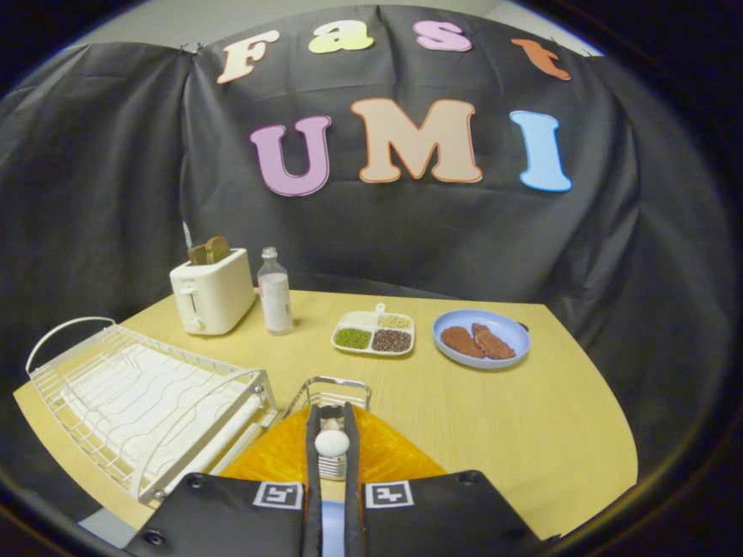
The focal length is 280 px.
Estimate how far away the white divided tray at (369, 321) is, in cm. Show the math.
True size ≈ 15.6 cm
Edge pixels: (337, 324), (414, 333)
Size in the image = √((414 - 337)² + (333 - 324)²) = 78 px
Distance from the camera = focal length × true size / size in the image = 280 × 15.6 / 78 = 56.0 cm
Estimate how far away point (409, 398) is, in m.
0.368
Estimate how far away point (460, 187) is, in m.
0.650
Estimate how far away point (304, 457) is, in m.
0.087
